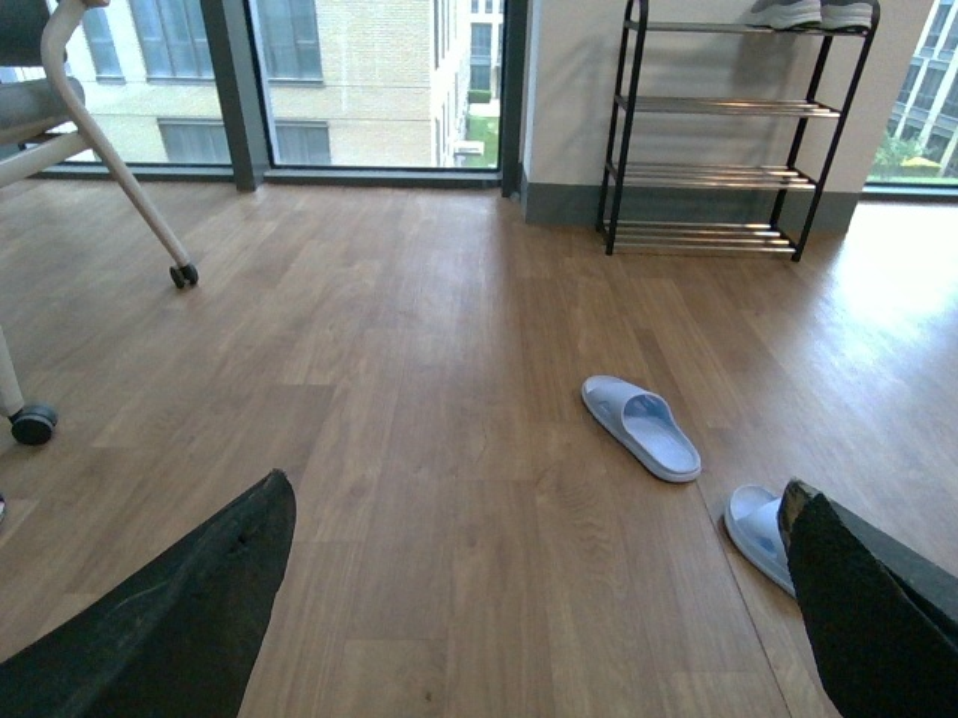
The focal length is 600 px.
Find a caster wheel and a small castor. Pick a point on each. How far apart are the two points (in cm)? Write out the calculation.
Caster wheel: at (35, 422), depth ≈ 86.8 cm
Small castor: at (184, 275), depth ≈ 134.2 cm
Gap in the image plane ≈ 28.8 cm
Depth gap = 134.2 - 86.8 = 47.4 cm
Total distance = sqrt(gap in the image plane^2 + depth gap^2) = sqrt(28.8^2 + 47.4^2) = 55.5 cm
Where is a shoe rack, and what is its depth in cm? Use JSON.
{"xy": [753, 238], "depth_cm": 161.6}
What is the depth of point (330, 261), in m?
1.50
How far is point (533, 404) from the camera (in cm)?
97.0
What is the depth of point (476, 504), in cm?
78.2
